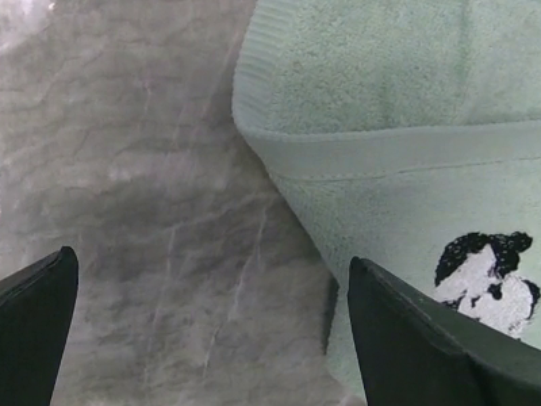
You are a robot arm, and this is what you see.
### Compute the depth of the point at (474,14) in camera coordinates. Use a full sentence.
Measured from the camera, the point at (474,14) is 19.2 centimeters away.

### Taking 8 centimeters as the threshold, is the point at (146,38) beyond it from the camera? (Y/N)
Y

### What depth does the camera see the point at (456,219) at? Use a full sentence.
Along the camera's viewing axis, the point at (456,219) is 20.1 centimeters out.

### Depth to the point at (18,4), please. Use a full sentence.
The point at (18,4) appears at a camera distance of 15.2 centimeters.

